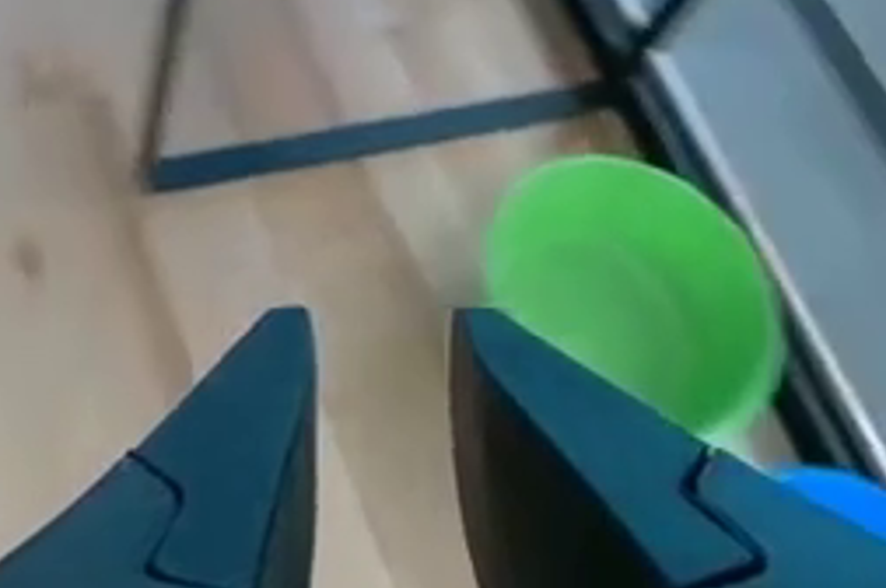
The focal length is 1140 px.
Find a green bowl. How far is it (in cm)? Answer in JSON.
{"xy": [628, 274], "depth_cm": 48.1}
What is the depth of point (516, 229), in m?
0.457
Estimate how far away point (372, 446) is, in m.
0.425
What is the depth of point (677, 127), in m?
0.517
